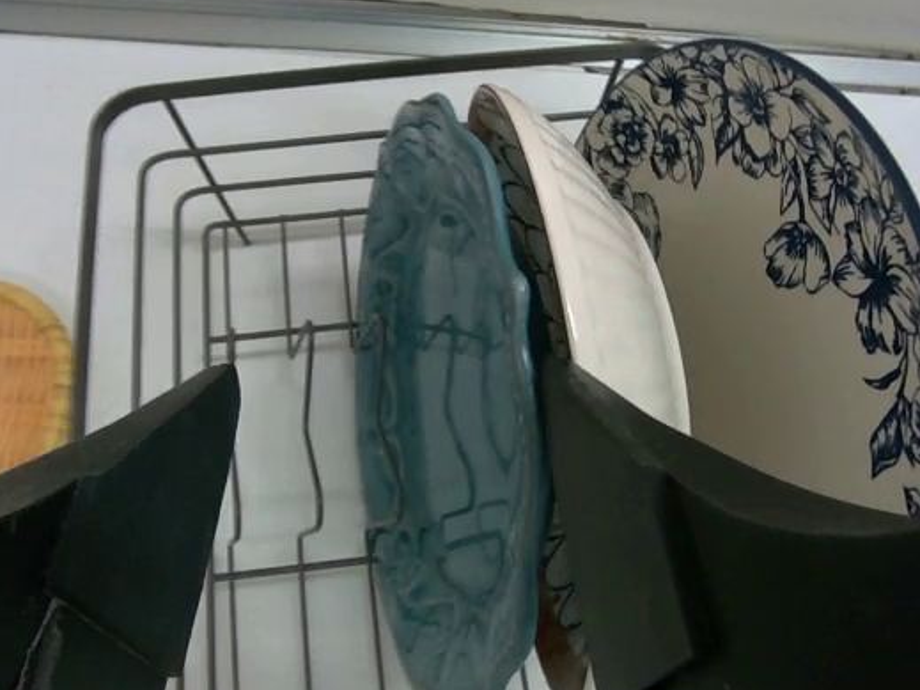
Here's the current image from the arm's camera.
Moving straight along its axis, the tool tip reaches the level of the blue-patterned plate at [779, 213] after 6.7 centimetres.
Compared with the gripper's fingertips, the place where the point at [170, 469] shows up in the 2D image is lower.
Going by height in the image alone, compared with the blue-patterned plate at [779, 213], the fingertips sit lower.
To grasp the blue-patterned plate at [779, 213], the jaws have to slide right.
